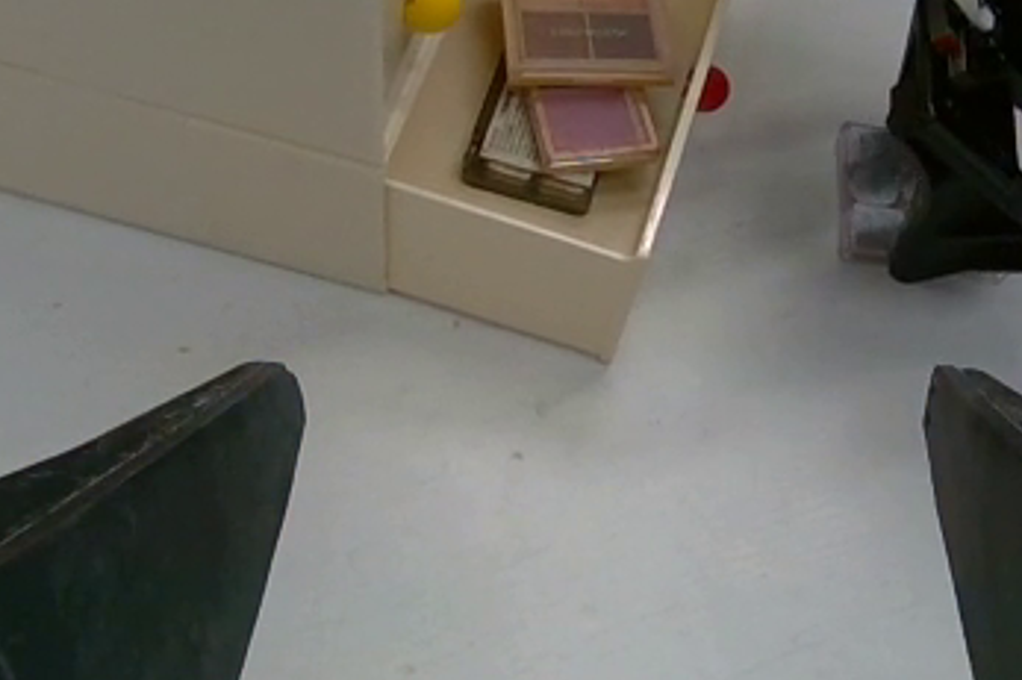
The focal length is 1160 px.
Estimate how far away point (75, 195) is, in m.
0.408
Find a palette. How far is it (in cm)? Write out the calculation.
Pixel: (584, 7)
Endpoints: (505, 16), (661, 16)
Apparent size = 661 − 505 = 156 px
Physical size ≈ 6.4 cm
Distance from the camera = focal length × physical size ÷ apparent size = 1160 × 6.4 ÷ 156 = 47.6 cm
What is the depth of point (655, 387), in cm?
42.6
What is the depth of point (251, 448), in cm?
13.5
